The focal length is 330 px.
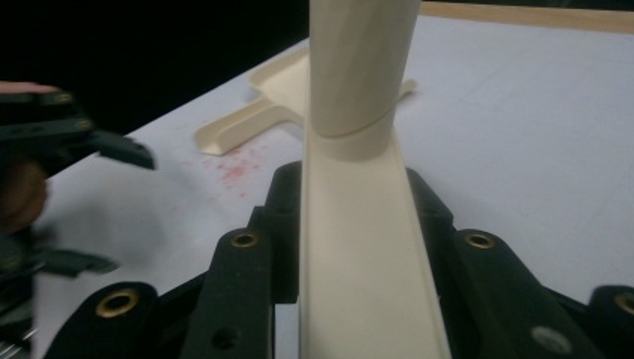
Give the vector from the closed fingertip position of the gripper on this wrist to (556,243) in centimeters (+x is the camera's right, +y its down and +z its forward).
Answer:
(11.3, 2.3, 5.0)

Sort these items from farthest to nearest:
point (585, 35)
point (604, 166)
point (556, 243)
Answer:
point (585, 35), point (604, 166), point (556, 243)

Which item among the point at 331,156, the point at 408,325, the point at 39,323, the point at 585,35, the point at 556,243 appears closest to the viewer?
the point at 408,325

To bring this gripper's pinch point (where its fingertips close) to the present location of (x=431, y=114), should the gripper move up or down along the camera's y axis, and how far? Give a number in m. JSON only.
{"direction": "up", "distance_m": 0.063}

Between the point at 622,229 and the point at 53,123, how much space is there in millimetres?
336

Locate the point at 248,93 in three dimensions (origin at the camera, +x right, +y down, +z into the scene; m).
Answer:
(-0.078, -0.102, 0.381)

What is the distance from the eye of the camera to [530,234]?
0.169m

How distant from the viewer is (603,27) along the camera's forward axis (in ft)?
1.072

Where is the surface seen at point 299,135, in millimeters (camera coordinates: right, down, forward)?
(-14, -40, 290)

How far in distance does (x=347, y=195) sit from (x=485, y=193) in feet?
0.475

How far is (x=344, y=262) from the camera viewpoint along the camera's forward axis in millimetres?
73

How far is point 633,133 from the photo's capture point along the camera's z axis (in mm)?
201

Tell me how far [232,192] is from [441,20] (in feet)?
1.106

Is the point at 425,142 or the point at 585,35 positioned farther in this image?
the point at 585,35

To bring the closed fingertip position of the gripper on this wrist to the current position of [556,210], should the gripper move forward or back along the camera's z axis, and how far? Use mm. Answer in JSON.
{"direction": "forward", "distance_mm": 63}

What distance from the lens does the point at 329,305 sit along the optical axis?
6.7cm

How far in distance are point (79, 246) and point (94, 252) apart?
2.2cm

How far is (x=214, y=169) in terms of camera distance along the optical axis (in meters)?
0.284

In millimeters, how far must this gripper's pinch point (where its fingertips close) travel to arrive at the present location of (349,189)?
27

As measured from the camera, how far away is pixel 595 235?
0.526ft

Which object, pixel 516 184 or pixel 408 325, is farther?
pixel 516 184

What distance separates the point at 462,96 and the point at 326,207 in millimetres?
238

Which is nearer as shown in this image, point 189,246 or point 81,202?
point 189,246

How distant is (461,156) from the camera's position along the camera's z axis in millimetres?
223

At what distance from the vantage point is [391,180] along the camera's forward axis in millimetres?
88

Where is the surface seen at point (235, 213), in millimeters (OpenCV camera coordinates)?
(-59, 24, 238)

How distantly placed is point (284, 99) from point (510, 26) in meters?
0.255
